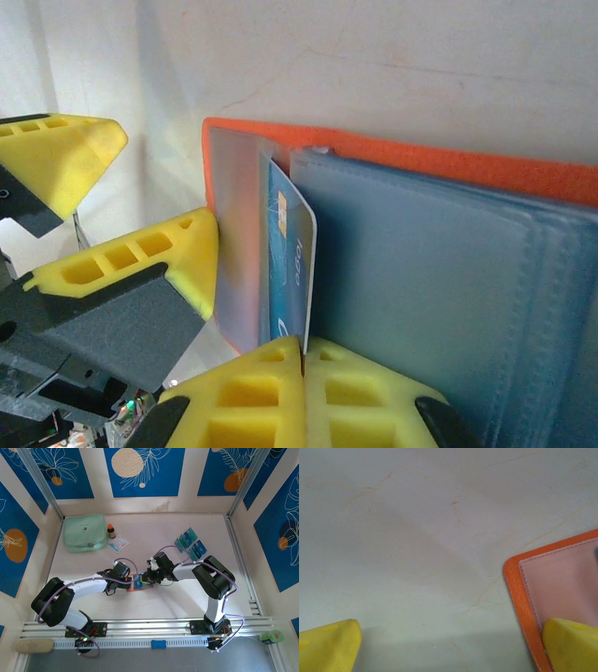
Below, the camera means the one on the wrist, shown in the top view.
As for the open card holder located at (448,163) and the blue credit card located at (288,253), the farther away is the blue credit card.
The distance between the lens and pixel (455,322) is 0.064 m.
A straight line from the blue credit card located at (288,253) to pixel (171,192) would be 0.119 m long.
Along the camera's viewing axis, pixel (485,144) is 0.063 m out.
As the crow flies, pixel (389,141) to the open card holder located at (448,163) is 0.014 m.
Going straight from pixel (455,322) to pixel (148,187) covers 0.209 m.
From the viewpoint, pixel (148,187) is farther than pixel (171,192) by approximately 0.033 m.
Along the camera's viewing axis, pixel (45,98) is 0.506 m out.
